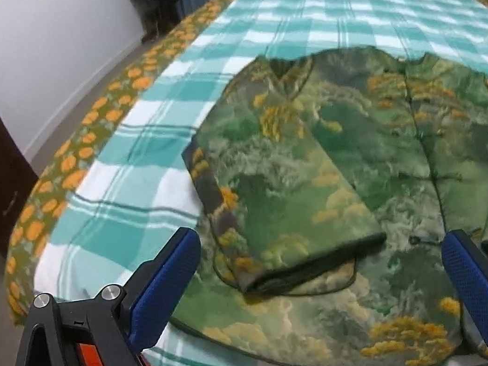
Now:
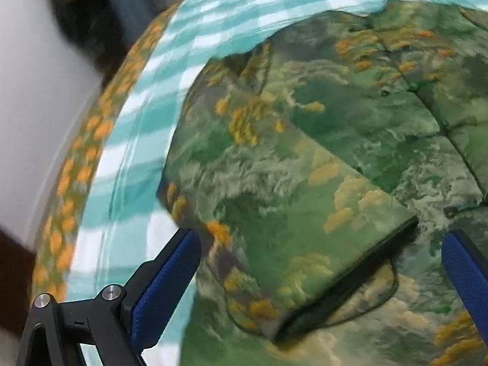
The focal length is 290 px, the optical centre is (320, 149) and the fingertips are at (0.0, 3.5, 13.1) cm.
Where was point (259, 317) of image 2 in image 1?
[240, 268]
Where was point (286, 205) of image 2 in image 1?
[288, 193]
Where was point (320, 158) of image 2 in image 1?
[326, 168]
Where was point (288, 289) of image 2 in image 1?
[270, 254]
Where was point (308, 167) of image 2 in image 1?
[314, 172]
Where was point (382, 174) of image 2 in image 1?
[370, 195]
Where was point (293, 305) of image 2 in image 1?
[270, 268]
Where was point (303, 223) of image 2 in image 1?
[297, 211]
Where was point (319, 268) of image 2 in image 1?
[299, 246]
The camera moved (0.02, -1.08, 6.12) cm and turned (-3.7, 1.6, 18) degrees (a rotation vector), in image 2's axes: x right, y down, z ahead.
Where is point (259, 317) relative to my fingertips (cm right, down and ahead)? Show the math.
Same point in image 1: (240, 268)
Lens distortion: too large to triangulate
Depth by eye ≈ 18.6 cm
Right of the camera ≈ -4.5 cm
Down from the camera ≈ 12.5 cm
From the fingertips = (right, down, depth) - fingertips = (-4.5, 12.5, 18.6) - (0.0, 3.5, 13.1) = (-4.5, 9.0, 5.5) cm
If I closed now, would that point be between the fingertips? no
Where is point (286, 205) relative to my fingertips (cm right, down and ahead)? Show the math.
Same point in image 1: (288, 193)
Lens distortion: small
Without the rotation = (288, 193) rotated by (3.7, -1.6, -18) degrees = (292, 183)
Shift in y = 183 - 205 = -22 px
Pixels from centre = 183 - 149 = 34 px
Depth = (focal length * move down - pixels from centre * move ahead) / shift = (290 * (-1.08) - 34 * 6.12) / (-22) = (-313.2 - 208.08) / (-22) = -521.28 / (-22) = 23.7 cm
Right of the camera = (x - centre x) * depth / focal length = (286 - 320) * 23.7 / 290 = -2.8 cm
Down from the camera = (y - centre y) * depth / focal length = (205 - 149) * 23.7 / 290 = 4.6 cm
From the fingertips = (right, down, depth) - fingertips = (-2.8, 4.6, 23.7) - (0.0, 3.5, 13.1) = (-2.8, 1.1, 10.6) cm
If I closed now, would that point be between the fingertips? no
